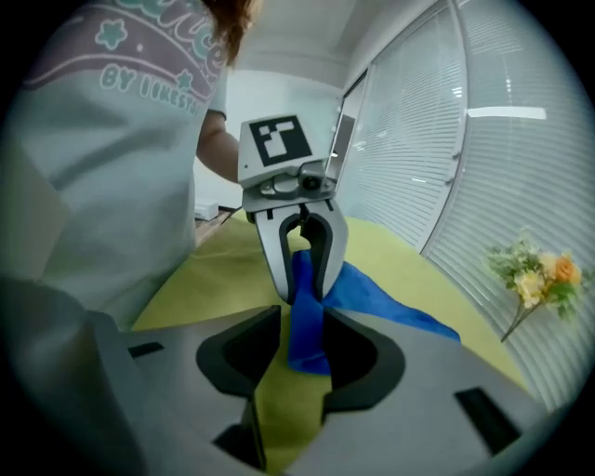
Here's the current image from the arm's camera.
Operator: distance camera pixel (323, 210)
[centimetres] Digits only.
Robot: 15.2
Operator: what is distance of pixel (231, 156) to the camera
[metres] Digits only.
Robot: 0.247
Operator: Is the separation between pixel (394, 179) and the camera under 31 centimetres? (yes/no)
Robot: no
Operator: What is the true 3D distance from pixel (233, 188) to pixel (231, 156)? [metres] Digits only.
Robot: 2.209
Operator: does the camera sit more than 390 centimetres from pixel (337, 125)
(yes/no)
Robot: no
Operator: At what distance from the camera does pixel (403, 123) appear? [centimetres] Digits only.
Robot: 51.6
